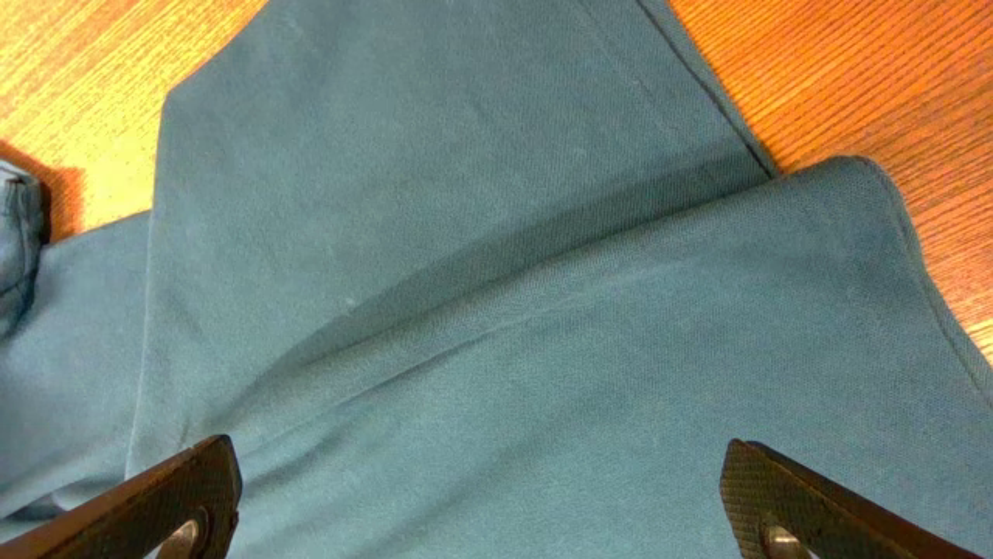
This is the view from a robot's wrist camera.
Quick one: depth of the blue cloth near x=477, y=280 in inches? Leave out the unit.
9.3
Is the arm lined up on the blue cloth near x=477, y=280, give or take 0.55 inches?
no
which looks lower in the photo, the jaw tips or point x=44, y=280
the jaw tips
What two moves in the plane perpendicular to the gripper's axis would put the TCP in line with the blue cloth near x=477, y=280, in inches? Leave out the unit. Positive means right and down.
(-0.3, 1.1)
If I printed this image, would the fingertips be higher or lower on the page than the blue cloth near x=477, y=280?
lower
